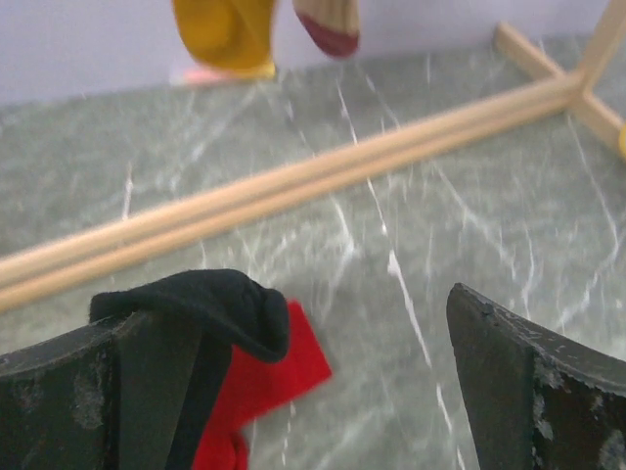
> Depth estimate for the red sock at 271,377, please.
278 mm
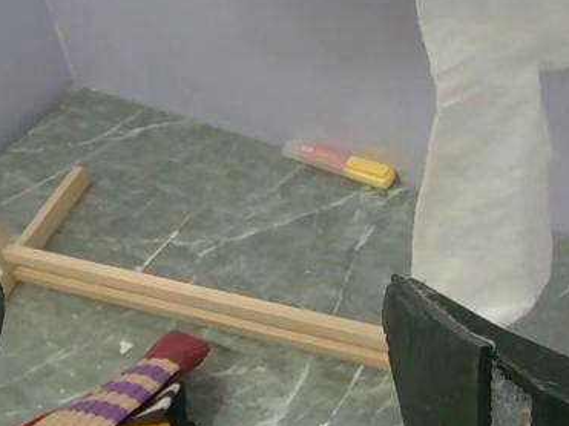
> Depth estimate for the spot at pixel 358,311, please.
550 mm
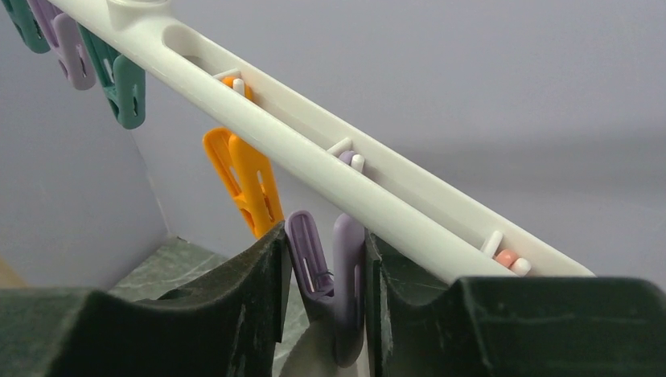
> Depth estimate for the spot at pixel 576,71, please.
274 mm
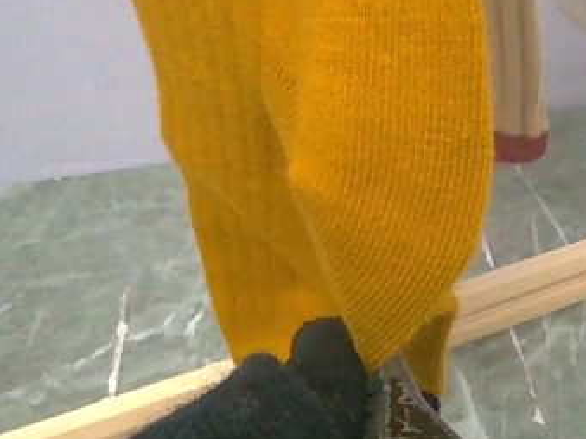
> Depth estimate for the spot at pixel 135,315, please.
459 mm
